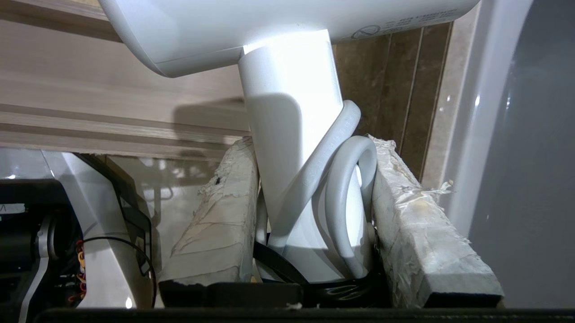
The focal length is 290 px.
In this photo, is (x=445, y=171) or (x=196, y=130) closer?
(x=445, y=171)

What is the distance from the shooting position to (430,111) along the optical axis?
1.564 feet

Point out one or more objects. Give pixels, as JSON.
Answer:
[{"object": "hair dryer", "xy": [292, 135]}]

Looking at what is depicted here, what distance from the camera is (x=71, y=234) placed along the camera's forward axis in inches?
25.53

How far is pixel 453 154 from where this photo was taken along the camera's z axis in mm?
480

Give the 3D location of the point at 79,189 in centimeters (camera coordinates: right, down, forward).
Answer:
(-44.5, 5.6, 61.1)

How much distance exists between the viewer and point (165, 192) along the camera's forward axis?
0.910 metres

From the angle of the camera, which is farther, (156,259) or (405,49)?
(156,259)

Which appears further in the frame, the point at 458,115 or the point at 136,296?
the point at 136,296

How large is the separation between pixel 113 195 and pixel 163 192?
9.90 inches

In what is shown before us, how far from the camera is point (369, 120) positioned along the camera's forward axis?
0.638m

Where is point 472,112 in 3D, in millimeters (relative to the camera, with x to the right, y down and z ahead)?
(297, -82, 460)

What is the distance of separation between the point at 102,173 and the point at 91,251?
0.574 feet

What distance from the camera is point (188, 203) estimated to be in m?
0.939

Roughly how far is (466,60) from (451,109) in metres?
0.081

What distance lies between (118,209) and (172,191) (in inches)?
10.06

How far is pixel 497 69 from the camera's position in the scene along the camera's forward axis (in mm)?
461

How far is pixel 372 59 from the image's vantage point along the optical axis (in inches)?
25.06
